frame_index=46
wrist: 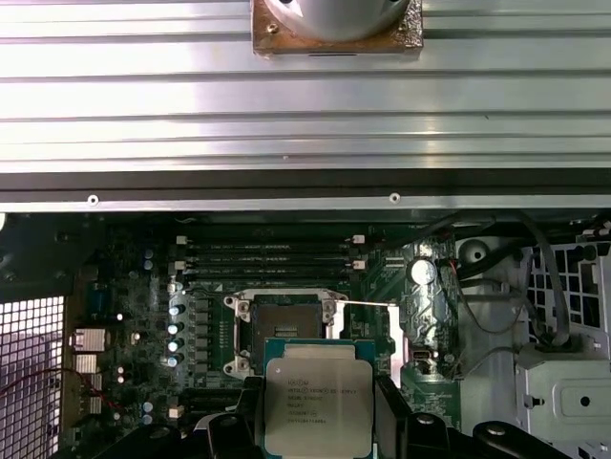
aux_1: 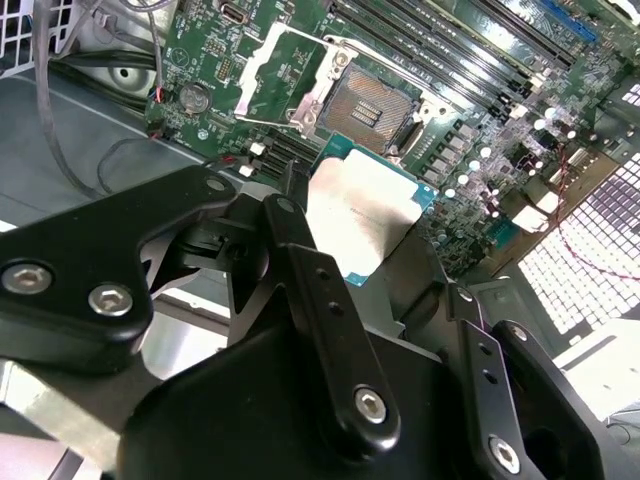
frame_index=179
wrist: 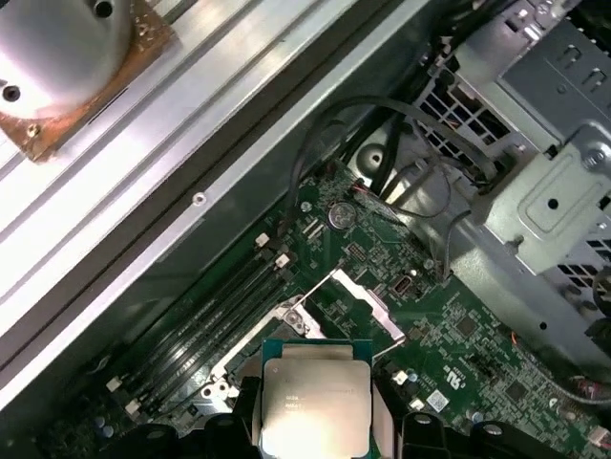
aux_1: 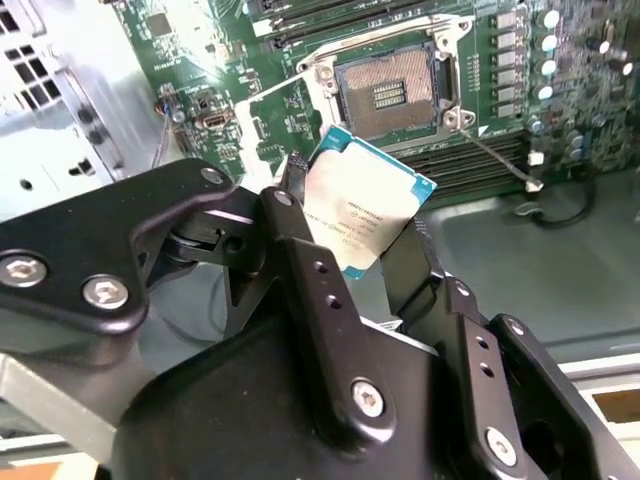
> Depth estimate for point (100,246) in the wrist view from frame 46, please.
about 28.1cm
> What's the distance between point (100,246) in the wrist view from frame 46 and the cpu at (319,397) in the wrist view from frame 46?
about 21.7cm
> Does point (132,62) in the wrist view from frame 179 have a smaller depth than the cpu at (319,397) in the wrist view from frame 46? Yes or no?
no
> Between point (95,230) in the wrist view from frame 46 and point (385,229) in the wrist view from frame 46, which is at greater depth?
point (385,229) in the wrist view from frame 46
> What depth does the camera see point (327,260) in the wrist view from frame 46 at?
about 31.4cm
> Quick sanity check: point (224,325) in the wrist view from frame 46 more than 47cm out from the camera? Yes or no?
no
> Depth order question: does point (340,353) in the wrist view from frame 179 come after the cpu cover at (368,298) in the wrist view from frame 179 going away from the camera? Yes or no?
no
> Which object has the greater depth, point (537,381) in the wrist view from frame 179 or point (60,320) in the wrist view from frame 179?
point (537,381) in the wrist view from frame 179
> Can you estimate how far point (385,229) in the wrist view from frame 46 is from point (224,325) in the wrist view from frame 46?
about 15.6cm
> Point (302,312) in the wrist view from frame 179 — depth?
about 27.3cm
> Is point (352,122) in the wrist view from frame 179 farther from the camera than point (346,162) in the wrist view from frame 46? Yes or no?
no
